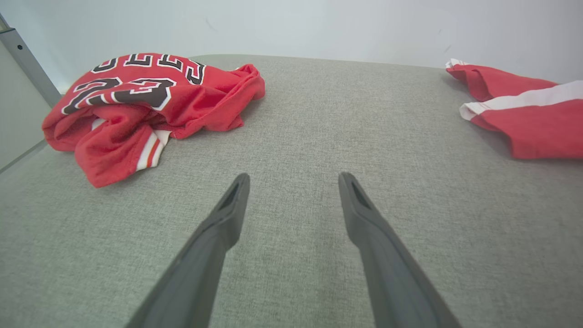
please estimate depth for the shorts at (524, 114) -> Approximately 20.0 cm
please estimate depth for the garment at (150, 100) -> Approximately 18.3 cm
please estimate depth for the surface at (55, 204) -> Approximately 17.2 cm
please estimate depth for the surface at (300, 51) -> Approximately 56.1 cm
please estimate depth for the surface at (356, 74) -> Approximately 32.7 cm
please estimate depth for the surface at (272, 78) -> Approximately 31.5 cm
farther from camera: the surface at (469, 271) or the surface at (273, 95)? -> The surface at (273, 95)
From the camera, how far is the surface at (319, 278)? -> Approximately 13.7 cm
